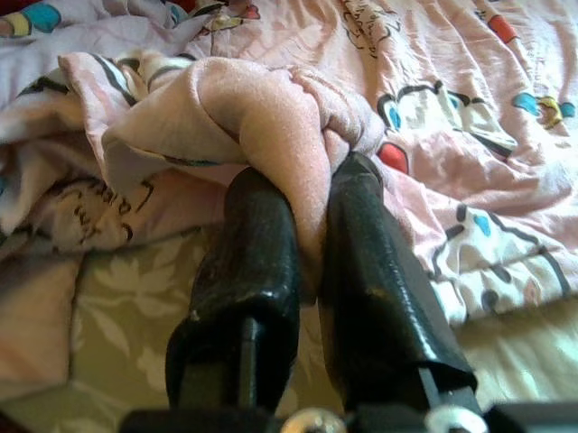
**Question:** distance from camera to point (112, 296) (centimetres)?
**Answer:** ~30.4cm

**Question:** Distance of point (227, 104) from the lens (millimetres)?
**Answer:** ~77mm

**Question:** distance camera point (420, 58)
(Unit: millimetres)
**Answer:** ~528mm

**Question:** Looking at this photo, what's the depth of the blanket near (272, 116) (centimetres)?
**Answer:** ~7.1cm

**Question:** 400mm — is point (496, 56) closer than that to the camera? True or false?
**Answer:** false

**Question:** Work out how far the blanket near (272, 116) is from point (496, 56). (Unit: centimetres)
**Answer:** ~63.8cm

